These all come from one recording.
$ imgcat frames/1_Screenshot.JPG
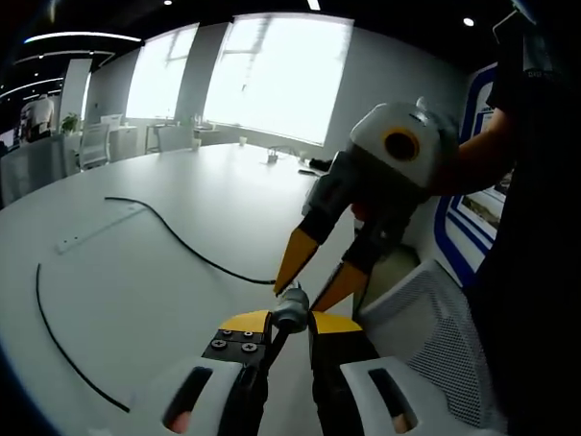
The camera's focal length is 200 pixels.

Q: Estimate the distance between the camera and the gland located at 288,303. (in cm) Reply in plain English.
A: Around 11.3 cm.
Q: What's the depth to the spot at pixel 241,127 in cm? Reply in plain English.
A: About 249.4 cm from the camera.
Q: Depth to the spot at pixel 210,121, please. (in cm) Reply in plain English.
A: About 266.1 cm from the camera.
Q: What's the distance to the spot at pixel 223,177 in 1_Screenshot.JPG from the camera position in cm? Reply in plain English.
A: Close to 85.8 cm.
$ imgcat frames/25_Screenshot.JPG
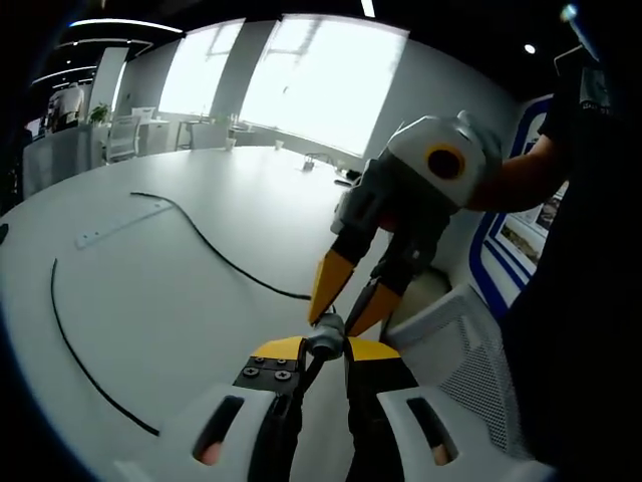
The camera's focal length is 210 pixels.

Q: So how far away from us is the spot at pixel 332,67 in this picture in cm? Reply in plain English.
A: That's 193.2 cm.
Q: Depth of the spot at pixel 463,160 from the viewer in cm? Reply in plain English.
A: Close to 11.0 cm.
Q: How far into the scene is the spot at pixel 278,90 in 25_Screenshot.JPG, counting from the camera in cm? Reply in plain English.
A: Maybe 224.0 cm.
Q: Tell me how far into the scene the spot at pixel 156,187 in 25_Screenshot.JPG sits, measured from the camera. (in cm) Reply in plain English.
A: I'd say 51.3 cm.
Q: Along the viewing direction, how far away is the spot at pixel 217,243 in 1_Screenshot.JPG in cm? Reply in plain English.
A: Close to 43.1 cm.
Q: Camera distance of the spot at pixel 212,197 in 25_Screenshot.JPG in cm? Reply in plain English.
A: Somewhere near 57.6 cm.
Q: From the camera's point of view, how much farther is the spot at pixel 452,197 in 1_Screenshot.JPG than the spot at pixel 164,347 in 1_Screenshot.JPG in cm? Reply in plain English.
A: Depth difference is 134.1 cm.
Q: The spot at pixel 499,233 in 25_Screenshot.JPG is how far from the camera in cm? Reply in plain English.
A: Approximately 143.3 cm.
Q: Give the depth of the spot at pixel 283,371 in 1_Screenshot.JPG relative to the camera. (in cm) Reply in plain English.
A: 21.2 cm.
